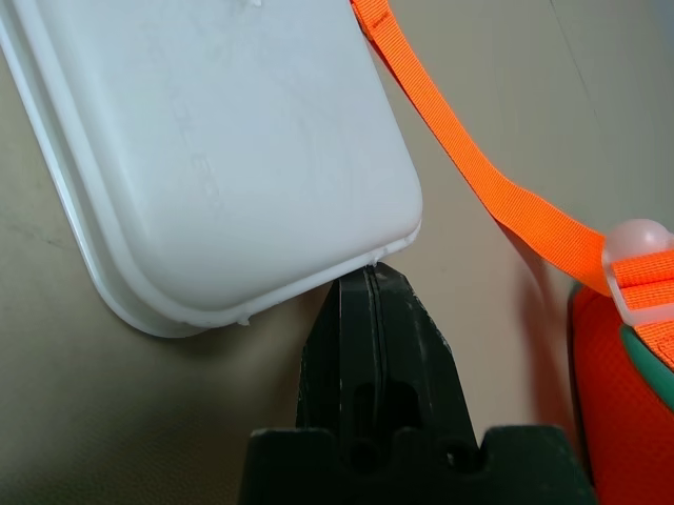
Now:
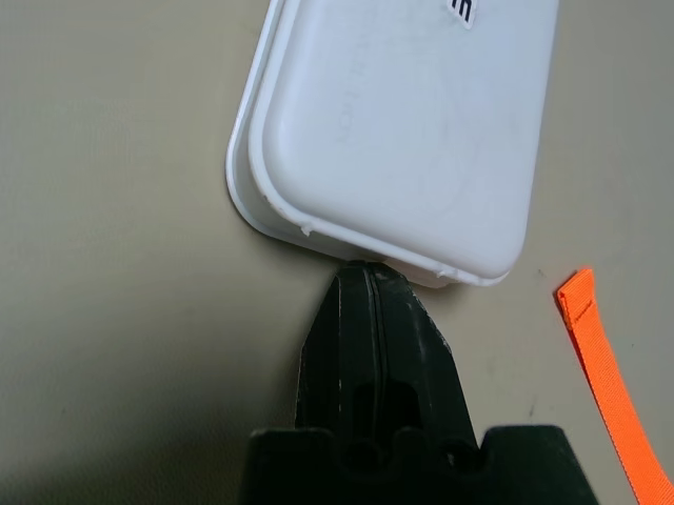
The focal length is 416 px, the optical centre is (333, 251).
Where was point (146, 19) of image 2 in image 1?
out of view
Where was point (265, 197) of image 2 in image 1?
moved
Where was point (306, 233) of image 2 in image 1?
moved
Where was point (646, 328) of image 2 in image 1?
[468, 49]
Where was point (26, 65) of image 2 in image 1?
out of view
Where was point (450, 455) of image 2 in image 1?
on the gripper
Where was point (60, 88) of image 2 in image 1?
out of view
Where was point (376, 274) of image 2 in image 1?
on the gripper
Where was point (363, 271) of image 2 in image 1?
on the gripper
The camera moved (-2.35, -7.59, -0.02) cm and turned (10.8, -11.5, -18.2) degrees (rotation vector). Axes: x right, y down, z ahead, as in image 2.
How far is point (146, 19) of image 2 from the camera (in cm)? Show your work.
Match in image 1: out of view, so can't triangulate
Estimated depth ≈ 11.4 cm
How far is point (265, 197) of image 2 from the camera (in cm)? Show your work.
Match in image 1: it moved, so can't triangulate
Estimated depth ≈ 9.3 cm
